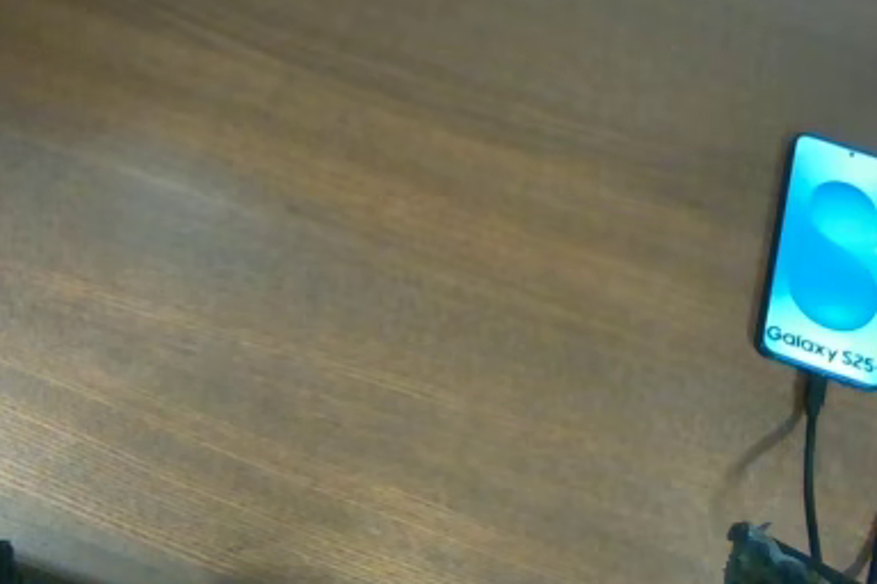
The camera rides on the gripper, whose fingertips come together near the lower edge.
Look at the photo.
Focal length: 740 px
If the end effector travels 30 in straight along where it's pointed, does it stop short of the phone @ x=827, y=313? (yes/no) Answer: no
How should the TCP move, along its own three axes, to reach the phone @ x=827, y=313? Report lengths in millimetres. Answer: right 261; down 116; forward 317
